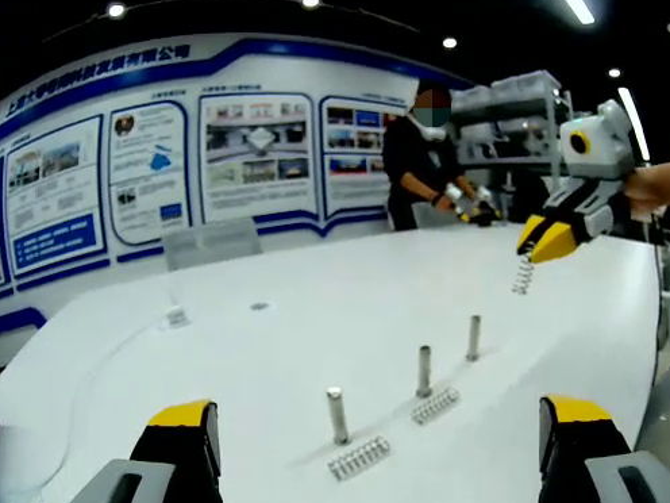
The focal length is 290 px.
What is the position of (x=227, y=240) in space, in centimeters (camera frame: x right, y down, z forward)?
(-45.3, -5.2, 114.8)

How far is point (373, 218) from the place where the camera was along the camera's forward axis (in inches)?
104.02

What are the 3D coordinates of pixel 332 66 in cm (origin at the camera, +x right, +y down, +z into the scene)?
(-7.5, -168.1, 223.2)

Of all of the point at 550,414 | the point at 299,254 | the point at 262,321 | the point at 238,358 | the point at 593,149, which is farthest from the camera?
the point at 299,254

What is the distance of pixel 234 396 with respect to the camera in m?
0.282

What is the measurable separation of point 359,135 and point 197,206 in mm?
1504

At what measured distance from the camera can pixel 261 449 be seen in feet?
0.673

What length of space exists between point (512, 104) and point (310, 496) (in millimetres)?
2763

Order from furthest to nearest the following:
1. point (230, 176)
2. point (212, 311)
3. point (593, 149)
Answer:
point (230, 176)
point (212, 311)
point (593, 149)

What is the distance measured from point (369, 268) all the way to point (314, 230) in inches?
66.66

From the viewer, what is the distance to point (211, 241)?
1.103m

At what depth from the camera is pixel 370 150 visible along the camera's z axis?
2.517 metres

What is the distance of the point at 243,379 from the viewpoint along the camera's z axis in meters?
0.317

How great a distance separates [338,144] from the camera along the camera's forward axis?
2.375 m

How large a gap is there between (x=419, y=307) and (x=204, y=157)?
202.1 cm

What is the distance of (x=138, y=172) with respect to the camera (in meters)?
1.714

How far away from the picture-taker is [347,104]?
2.350 metres

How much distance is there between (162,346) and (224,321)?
5.23 inches

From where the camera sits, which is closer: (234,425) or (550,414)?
(550,414)

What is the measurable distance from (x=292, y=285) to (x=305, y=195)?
176.1 centimetres

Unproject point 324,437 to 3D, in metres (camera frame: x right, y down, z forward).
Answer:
(-0.014, 0.165, 0.218)

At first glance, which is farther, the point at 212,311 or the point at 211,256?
the point at 211,256

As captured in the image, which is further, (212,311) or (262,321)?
(212,311)
